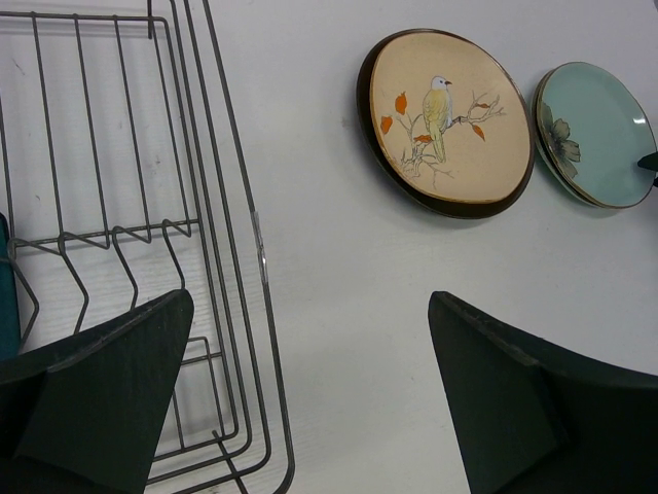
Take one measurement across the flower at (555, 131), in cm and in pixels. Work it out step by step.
Physical size ~ 9.6 cm
Edges: (542, 103), (577, 174)
Size in the image = sqrt((577 - 542)**2 + (174 - 103)**2) = 79 px
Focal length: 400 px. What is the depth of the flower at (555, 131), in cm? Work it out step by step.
Distance = focal length * physical size / size in the image = 400 * 9.6 / 79 = 48.6 cm
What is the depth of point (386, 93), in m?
0.407
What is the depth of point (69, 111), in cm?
33.3
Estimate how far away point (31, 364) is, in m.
0.080
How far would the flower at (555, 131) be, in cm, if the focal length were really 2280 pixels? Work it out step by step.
Distance = focal length * physical size / size in the image = 2280 * 9.6 / 79 = 277.1 cm
